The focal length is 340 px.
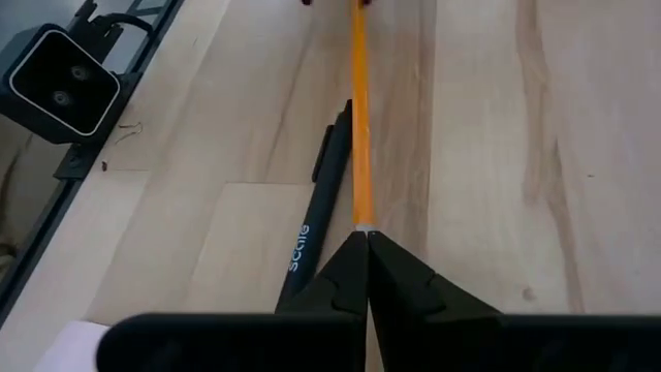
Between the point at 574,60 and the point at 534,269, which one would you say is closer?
the point at 534,269

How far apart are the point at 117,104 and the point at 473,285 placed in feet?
0.70

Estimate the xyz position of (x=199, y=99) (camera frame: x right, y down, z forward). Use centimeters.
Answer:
(-7.6, -5.0, 19.0)

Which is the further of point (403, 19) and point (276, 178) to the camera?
point (403, 19)

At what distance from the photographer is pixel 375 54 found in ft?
0.57

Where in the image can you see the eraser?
(365, 225)

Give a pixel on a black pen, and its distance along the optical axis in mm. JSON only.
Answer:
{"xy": [317, 233], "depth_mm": 129}

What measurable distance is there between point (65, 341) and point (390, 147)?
156 millimetres

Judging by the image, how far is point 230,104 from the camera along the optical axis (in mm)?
182

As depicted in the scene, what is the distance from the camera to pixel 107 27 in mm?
205

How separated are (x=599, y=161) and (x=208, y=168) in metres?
0.17

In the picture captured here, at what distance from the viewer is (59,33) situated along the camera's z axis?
0.17 m

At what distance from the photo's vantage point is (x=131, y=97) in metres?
0.21

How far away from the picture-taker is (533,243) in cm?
11.3

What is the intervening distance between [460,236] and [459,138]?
1.67 inches

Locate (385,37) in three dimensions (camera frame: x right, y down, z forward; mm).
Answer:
(29, -80, 177)

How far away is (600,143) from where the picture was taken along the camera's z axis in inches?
4.84

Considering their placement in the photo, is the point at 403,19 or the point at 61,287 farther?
the point at 403,19

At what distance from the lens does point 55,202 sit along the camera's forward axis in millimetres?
181
